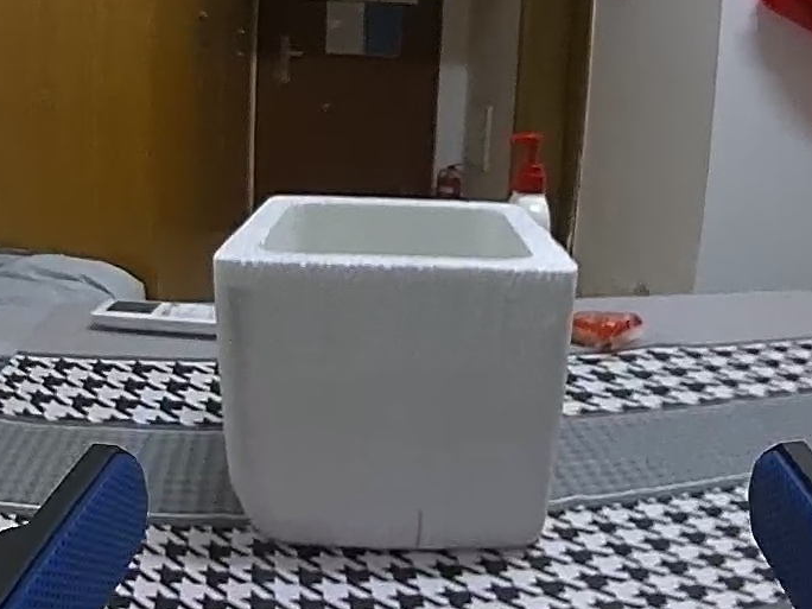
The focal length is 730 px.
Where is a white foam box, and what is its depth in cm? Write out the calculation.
Pixel: (391, 343)
Endpoints: (221, 368), (564, 378)
Apparent size = sqrt((564 - 221)^2 + (378 - 368)^2) = 343 px
Actual size ≈ 17.0 cm
Depth = focal length * actual size / apparent size = 730 * 17.0 / 343 = 36.2 cm
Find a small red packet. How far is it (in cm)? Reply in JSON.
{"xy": [595, 328], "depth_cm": 68.9}
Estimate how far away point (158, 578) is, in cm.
32.7
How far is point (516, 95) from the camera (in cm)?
314.7
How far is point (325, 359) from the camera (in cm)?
34.1
